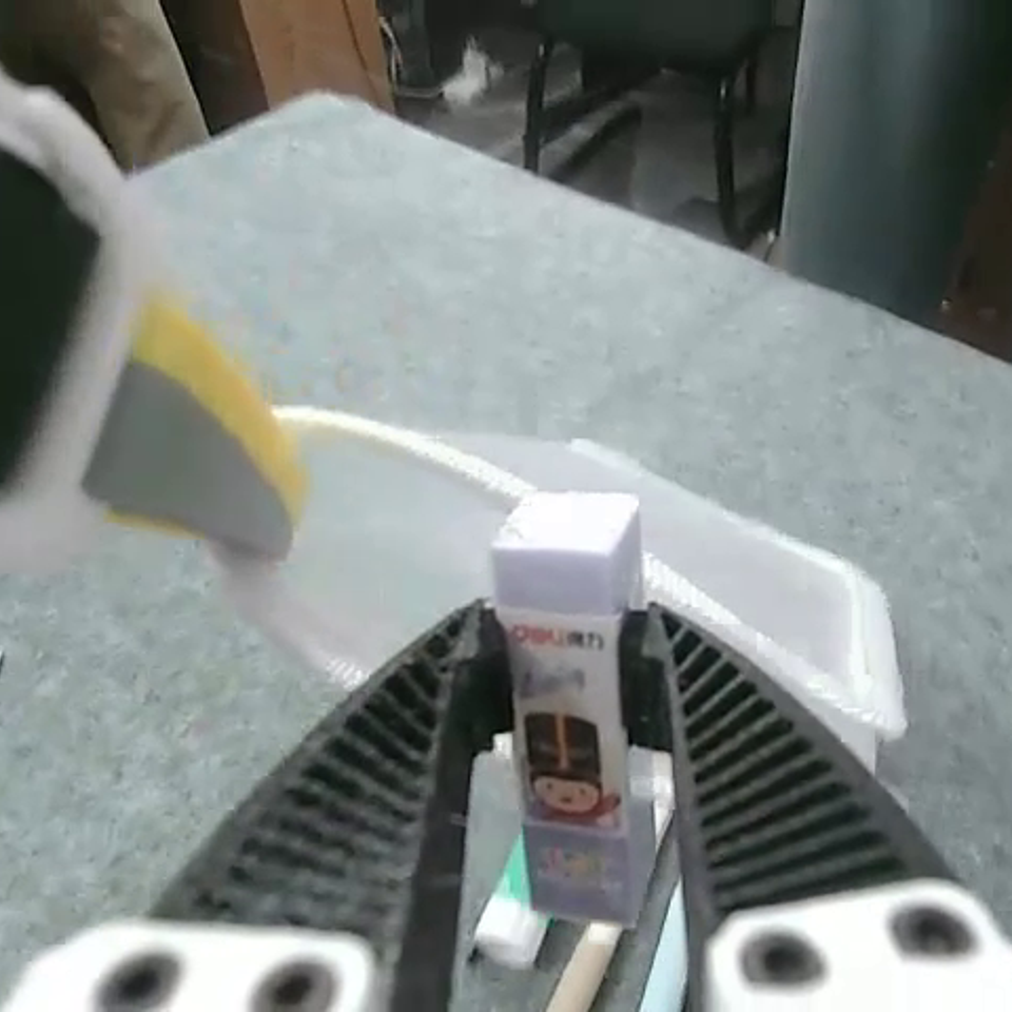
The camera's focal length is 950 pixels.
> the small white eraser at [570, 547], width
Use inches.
0.8 in
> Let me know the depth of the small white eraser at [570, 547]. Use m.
0.128 m
